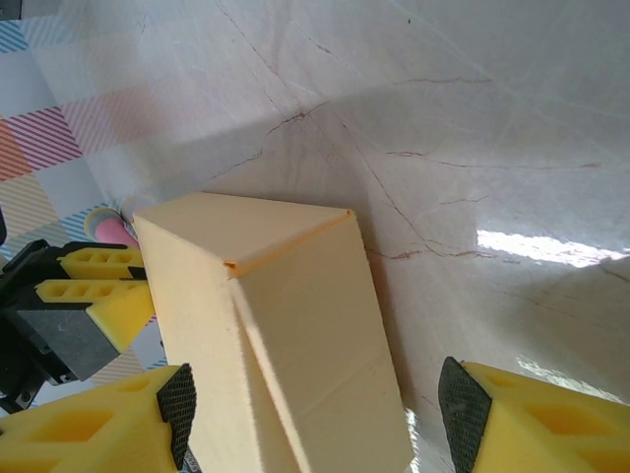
1. Where along the depth axis is pixel (289, 20), counting from the camera (centimetres)? A rough figure will do.
around 11 centimetres
2. Depth to pixel (409, 162), please. Answer in centimetres. A rough figure will do.
around 10 centimetres
3. Is pixel (129, 326) or is pixel (400, 112) the farther one from the camera?
pixel (129, 326)
